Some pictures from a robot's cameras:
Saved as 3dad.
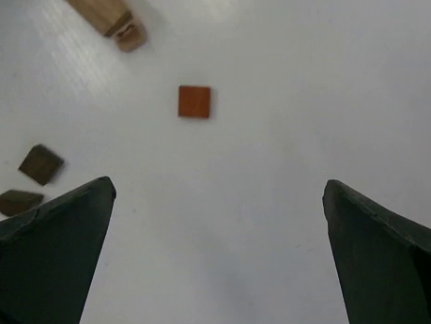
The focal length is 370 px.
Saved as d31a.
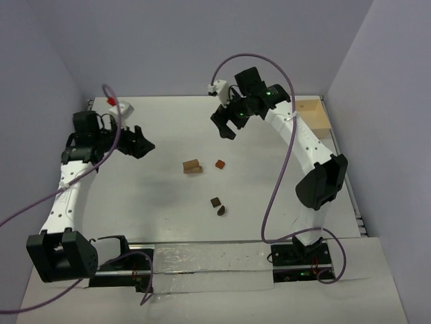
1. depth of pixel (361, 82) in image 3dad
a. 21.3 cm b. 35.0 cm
b.
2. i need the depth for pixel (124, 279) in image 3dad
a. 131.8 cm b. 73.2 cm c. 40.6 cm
c.
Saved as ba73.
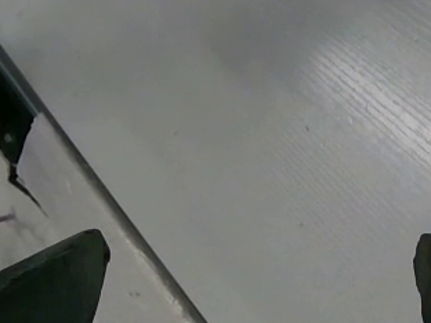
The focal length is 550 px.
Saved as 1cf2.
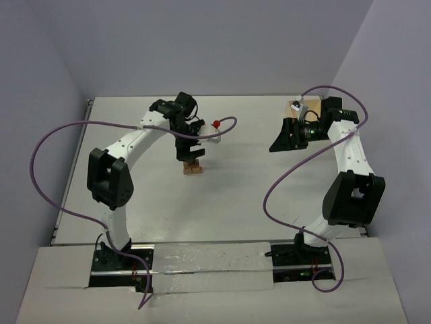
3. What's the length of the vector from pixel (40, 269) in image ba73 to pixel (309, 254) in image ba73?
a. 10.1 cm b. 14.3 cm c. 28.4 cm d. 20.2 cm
c.
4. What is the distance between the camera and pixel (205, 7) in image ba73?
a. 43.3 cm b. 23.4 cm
a.
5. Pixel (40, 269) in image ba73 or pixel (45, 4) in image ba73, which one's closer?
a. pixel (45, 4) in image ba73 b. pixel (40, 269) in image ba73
b.
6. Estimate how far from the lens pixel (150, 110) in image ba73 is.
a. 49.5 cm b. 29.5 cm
a.
